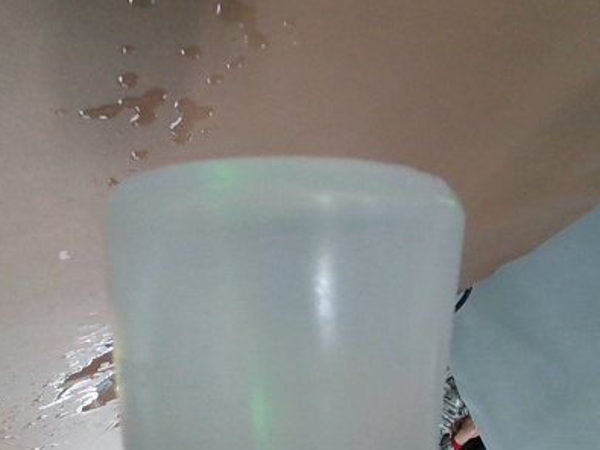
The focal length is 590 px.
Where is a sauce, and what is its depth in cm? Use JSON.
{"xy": [287, 392], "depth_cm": 10.5}
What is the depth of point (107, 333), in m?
0.565
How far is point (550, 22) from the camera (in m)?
0.361
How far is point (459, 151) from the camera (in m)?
0.495
